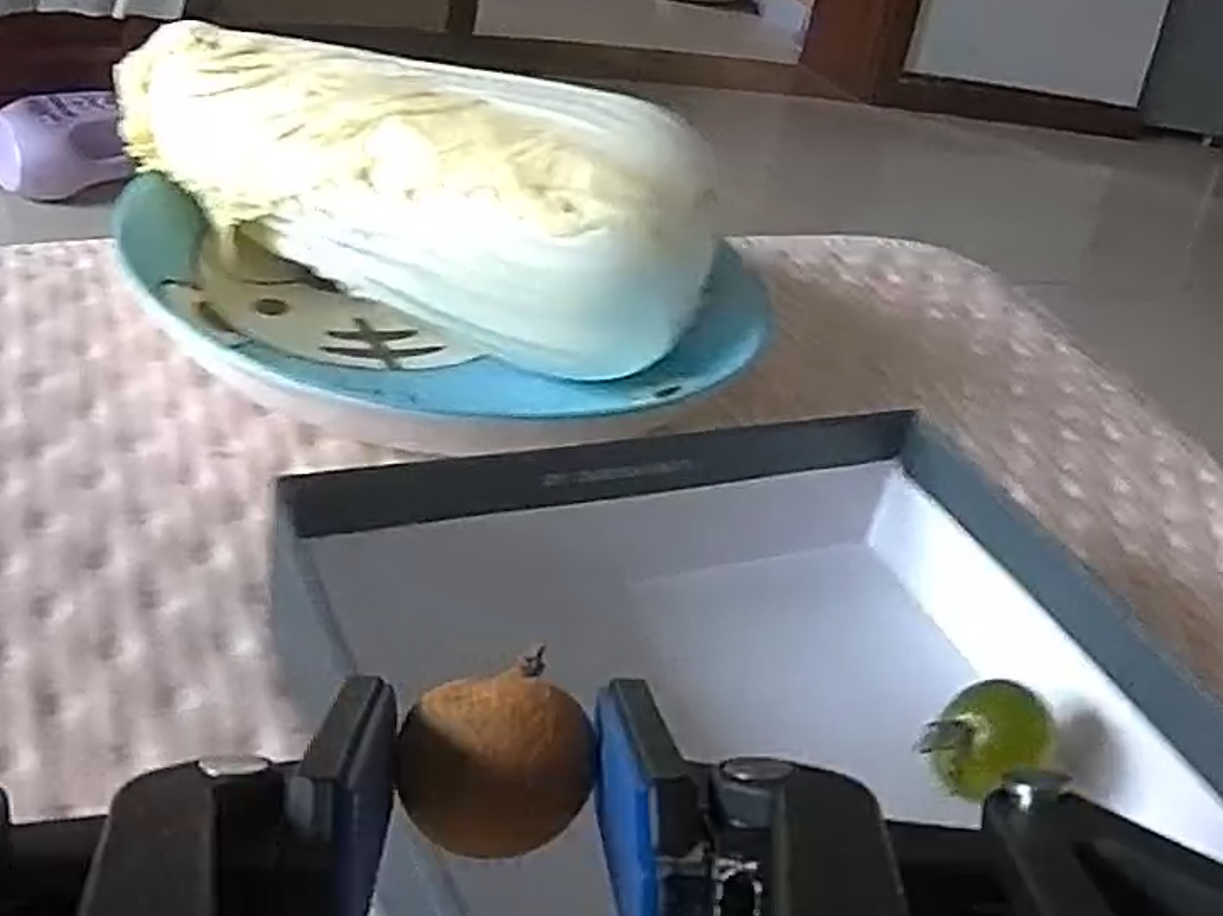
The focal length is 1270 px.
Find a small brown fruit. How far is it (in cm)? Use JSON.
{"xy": [495, 761], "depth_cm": 13.3}
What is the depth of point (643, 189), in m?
0.342
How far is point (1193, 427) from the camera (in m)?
1.631
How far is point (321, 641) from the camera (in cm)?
21.9
